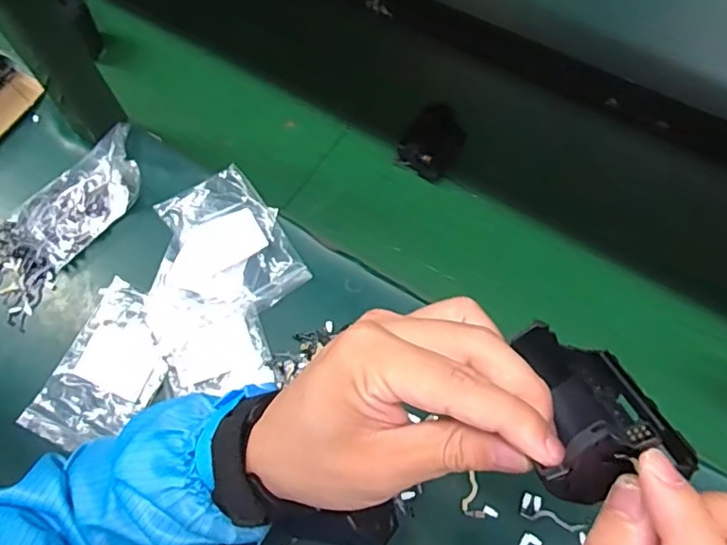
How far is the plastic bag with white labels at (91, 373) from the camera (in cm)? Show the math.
Endpoints: (145, 294), (49, 442)
Actual span ≈ 16.1 cm
Span in pixels = √((145 - 49)² + (442 - 294)²) = 176 px
Focal length ≈ 570 px
Distance from the camera = focal length × actual span / span in pixels = 570 × 16.1 / 176 = 52.1 cm
